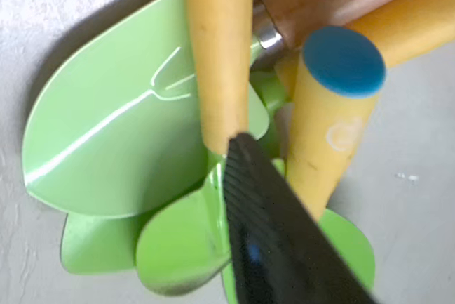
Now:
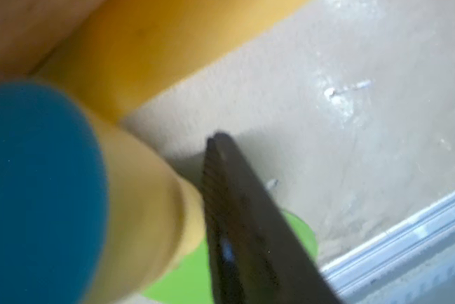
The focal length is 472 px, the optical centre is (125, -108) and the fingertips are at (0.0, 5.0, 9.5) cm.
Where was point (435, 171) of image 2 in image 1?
out of view
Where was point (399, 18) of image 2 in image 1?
[444, 133]
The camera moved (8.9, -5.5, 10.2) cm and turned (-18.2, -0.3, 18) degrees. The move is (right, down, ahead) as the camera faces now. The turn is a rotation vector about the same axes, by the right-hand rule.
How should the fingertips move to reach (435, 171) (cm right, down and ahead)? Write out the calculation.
Same point in image 1: out of view, so can't triangulate
Estimated depth ~ 22.1 cm
Right of the camera ~ 14.6 cm
Down from the camera ~ 12.3 cm
Offset = (right, down, depth) - fingertips = (14.6, 12.3, 22.1) - (0.0, 5.0, 9.5) = (14.6, 7.3, 12.6) cm
Between the fingers? no
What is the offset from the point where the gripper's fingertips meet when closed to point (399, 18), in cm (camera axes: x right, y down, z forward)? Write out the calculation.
Same point in image 1: (444, 133)
Lens distortion: small, but non-square pixels can throw off triangulation
Estimated depth ~ 14.1 cm
Right of the camera ~ 8.2 cm
Down from the camera ~ 3.5 cm
Offset = (right, down, depth) - fingertips = (8.2, 3.5, 14.1) - (0.0, 5.0, 9.5) = (8.2, -1.5, 4.6) cm
Between the fingers? no
